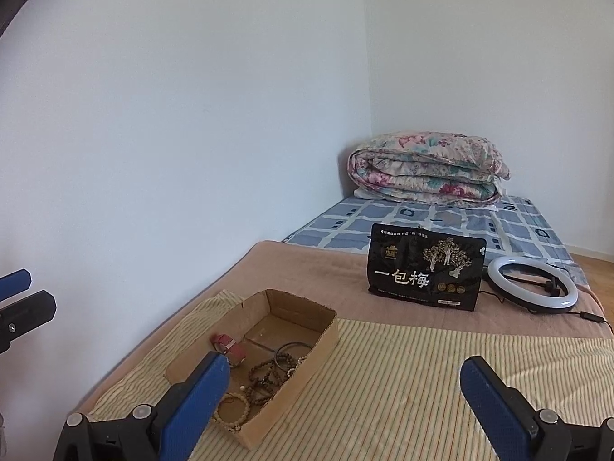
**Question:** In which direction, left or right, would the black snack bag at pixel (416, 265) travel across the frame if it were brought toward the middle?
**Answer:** Left.

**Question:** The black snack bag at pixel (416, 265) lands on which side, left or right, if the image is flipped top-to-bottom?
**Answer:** Right.

